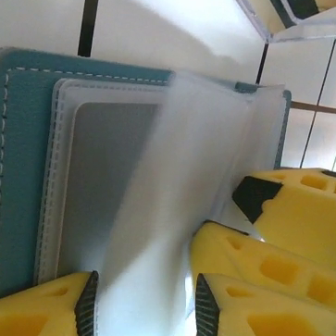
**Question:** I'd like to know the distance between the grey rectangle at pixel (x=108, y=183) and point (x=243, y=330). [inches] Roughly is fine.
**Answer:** 2 in.

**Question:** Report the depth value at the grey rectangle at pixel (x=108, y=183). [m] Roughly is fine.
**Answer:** 0.09 m.

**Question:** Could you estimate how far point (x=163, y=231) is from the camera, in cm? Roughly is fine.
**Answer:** 12 cm.

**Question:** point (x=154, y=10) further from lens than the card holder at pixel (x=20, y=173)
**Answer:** Yes.

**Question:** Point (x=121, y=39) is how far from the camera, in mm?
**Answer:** 93 mm.

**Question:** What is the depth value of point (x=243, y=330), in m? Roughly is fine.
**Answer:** 0.06 m.

